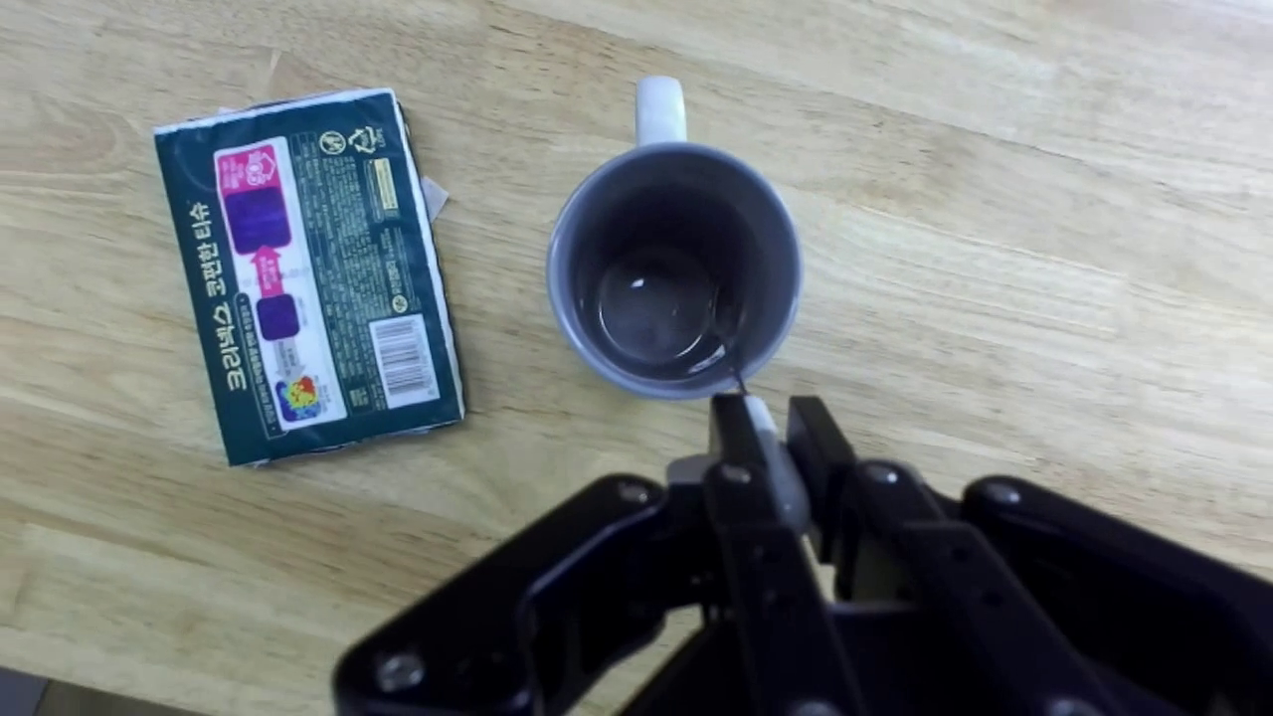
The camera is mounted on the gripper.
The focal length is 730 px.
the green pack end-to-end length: 159 mm.
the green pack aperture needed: 110 mm.
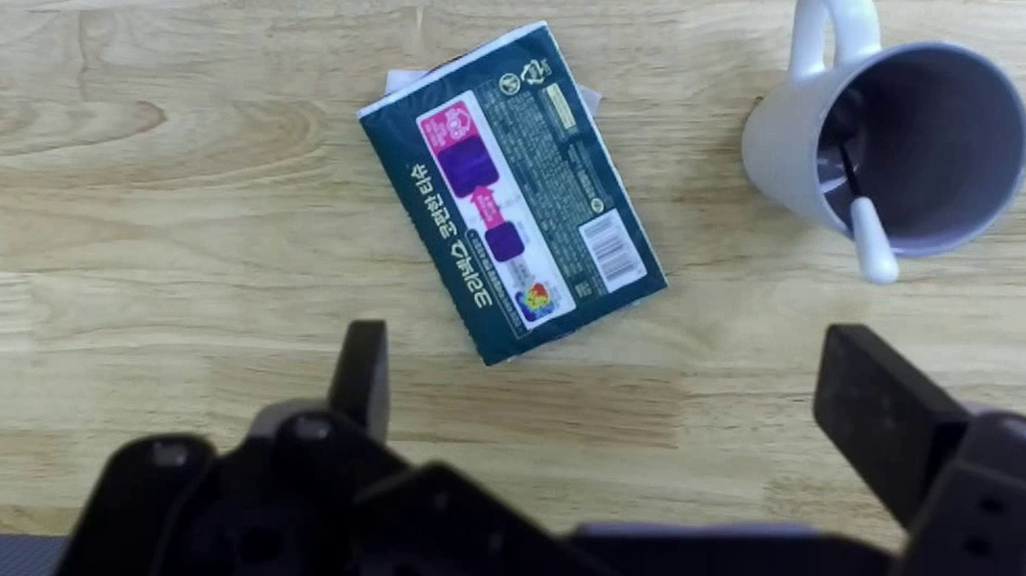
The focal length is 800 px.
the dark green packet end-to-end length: 159 mm.
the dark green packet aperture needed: 110 mm.
